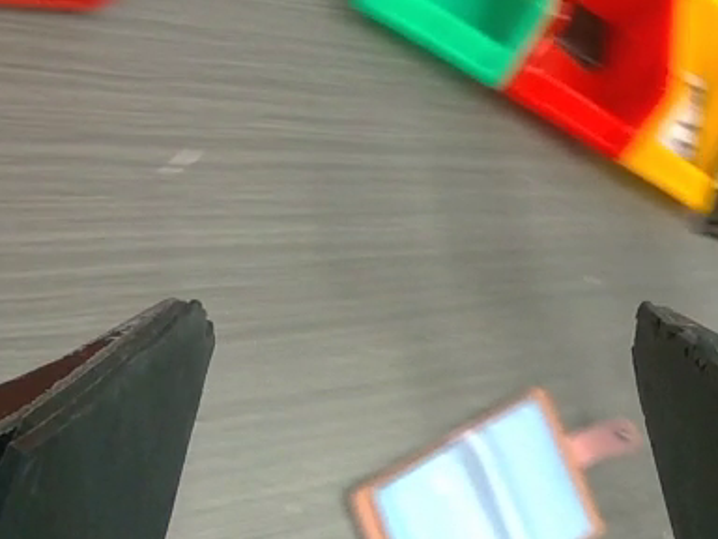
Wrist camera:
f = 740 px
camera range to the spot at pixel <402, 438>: 44.2 cm
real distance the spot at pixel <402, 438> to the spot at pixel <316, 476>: 5.8 cm
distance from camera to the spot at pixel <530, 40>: 49.9 cm
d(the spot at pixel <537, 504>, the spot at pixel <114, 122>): 34.3 cm
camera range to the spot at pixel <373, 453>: 43.2 cm
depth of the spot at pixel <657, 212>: 59.8 cm
